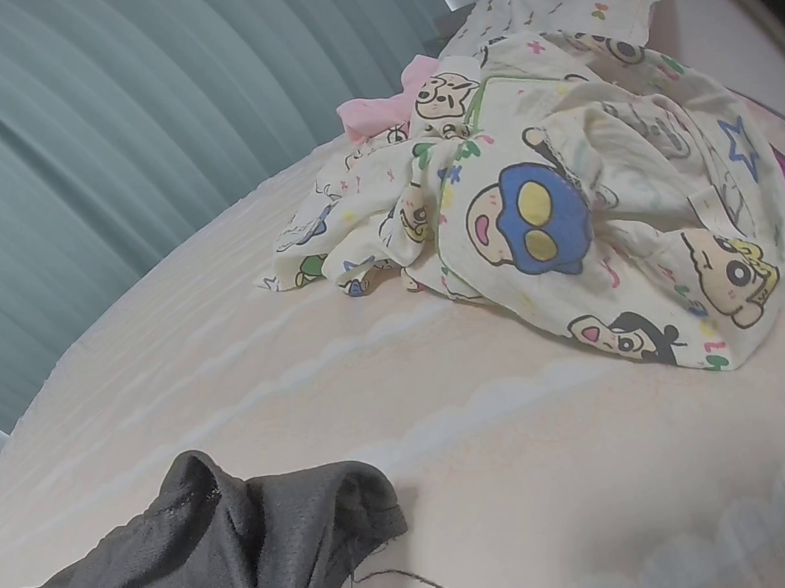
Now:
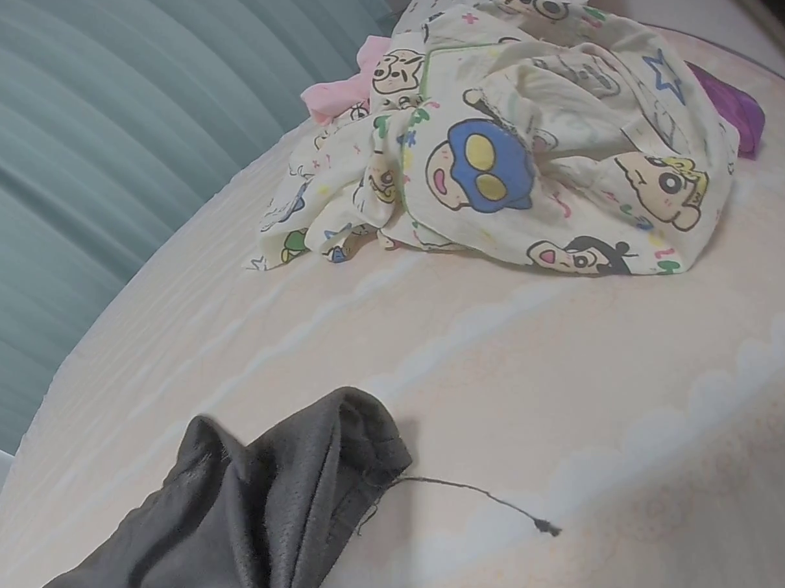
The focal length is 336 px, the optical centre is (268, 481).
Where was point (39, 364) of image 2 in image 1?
[44, 347]
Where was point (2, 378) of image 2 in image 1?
[6, 357]
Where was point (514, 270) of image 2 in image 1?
[549, 340]
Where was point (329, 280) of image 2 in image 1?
[342, 315]
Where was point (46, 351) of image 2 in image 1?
[52, 335]
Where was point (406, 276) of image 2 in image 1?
[427, 326]
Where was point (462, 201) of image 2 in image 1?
[505, 257]
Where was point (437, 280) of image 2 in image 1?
[462, 337]
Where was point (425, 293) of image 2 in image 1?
[446, 350]
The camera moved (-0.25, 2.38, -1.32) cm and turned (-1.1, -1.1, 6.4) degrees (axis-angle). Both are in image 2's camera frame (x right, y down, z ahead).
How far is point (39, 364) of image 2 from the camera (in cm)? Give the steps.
In image 1: (44, 347)
Lens distortion: too large to triangulate
Depth ~ 158.8 cm
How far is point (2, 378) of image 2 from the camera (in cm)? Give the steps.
In image 1: (6, 357)
Lens distortion: too large to triangulate
Depth ~ 161.1 cm
